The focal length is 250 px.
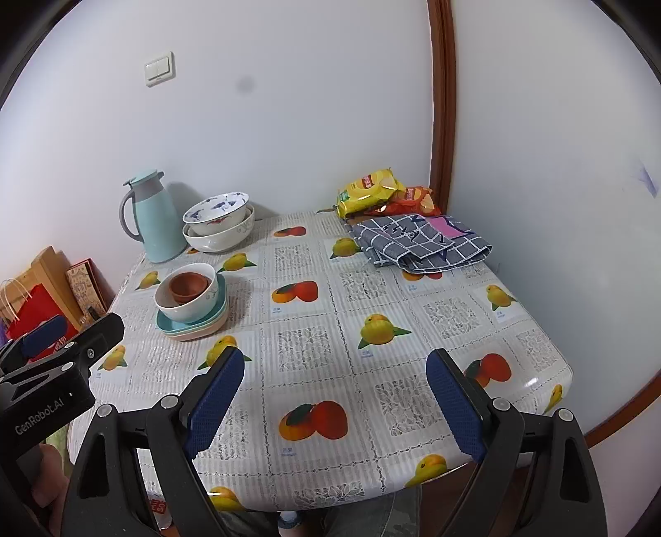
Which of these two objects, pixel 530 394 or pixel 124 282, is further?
pixel 124 282

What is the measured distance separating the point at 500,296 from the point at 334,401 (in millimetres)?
356

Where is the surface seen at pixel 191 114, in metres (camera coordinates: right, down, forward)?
(-0.388, -0.452, 0.494)

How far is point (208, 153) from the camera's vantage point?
22.66 inches

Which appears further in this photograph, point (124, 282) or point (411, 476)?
point (124, 282)

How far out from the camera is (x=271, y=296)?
0.453m

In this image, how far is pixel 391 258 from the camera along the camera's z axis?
1.459 ft

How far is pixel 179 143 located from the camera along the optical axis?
53.1cm

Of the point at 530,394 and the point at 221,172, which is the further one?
the point at 221,172

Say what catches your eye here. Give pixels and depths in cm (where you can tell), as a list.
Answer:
- pale blue thermos jug [154, 220]: 51.1 cm
- folded checked cloth [421, 244]: 51.6 cm
- larger white bowl [218, 239]: 53.1 cm
- blue-patterned bowl [217, 210]

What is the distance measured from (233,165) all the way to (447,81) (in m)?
0.684

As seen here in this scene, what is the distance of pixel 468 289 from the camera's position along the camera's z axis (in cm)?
43.6

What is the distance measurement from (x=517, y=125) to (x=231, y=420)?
2.563 feet

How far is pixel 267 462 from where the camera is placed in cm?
23.4

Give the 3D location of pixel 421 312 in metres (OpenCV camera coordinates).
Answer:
(0.143, 0.051, 0.409)

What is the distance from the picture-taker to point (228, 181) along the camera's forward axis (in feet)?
2.100

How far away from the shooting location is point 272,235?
63.2 cm

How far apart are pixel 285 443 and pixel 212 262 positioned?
17.53 inches
